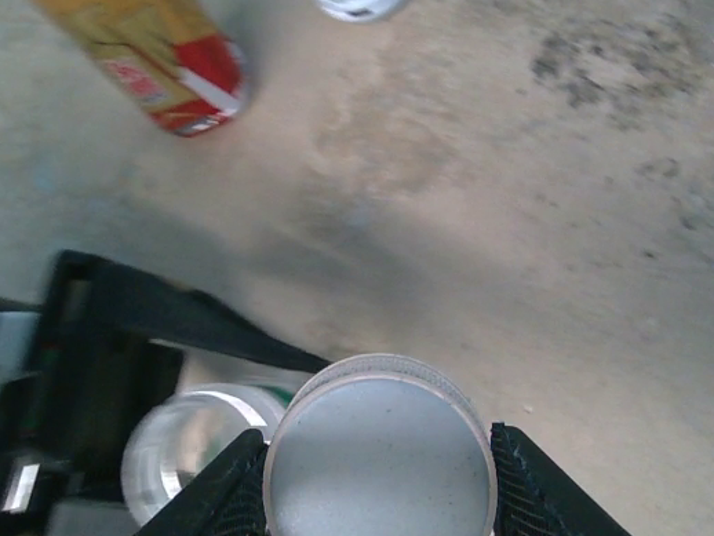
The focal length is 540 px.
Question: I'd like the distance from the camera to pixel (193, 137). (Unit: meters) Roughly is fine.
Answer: 0.35 m from the camera.

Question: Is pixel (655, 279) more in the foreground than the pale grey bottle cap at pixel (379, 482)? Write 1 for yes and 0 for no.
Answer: 0

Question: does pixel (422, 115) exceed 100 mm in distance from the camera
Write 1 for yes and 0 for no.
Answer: 1

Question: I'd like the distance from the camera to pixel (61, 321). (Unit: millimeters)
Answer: It's about 188 mm away.

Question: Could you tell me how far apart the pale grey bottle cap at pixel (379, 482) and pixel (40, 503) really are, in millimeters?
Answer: About 156 mm apart.

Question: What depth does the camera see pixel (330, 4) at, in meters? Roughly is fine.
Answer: Maybe 0.33 m.

